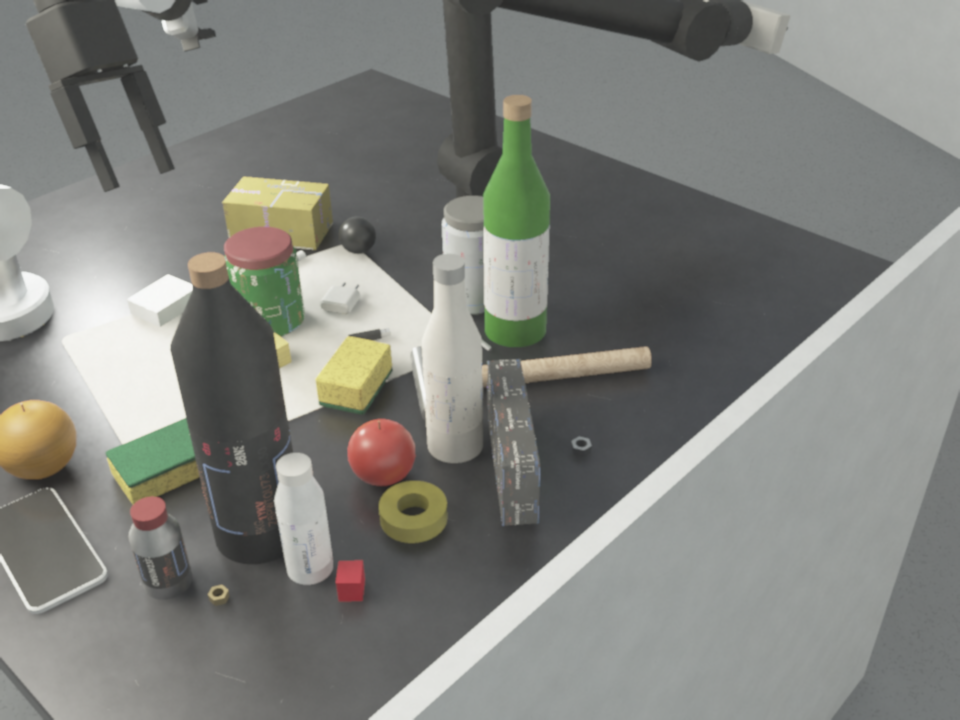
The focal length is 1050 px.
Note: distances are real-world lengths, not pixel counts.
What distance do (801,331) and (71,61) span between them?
87.4 cm

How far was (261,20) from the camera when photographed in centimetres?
457.4

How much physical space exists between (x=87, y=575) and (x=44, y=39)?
491mm

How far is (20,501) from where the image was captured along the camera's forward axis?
1.06m

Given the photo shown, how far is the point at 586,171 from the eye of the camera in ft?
5.41

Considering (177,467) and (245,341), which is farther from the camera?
(177,467)

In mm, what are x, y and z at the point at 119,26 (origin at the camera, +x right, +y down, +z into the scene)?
(-333, -308, 971)

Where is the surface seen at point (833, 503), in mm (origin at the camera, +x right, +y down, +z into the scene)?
(403, 164, 1198)

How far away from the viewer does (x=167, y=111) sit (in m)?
3.81

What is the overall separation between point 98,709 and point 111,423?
14.91 inches

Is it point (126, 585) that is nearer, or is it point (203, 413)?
point (203, 413)

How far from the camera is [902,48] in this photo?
3542mm

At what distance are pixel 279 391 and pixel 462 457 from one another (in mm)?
256

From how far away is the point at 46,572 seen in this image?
0.99 meters

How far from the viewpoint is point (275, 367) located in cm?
90.9

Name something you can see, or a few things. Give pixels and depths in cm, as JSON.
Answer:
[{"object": "bottle", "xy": [302, 521], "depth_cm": 93.4}]

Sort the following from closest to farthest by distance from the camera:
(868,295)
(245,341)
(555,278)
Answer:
(245,341) → (868,295) → (555,278)

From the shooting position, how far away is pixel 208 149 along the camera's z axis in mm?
1729
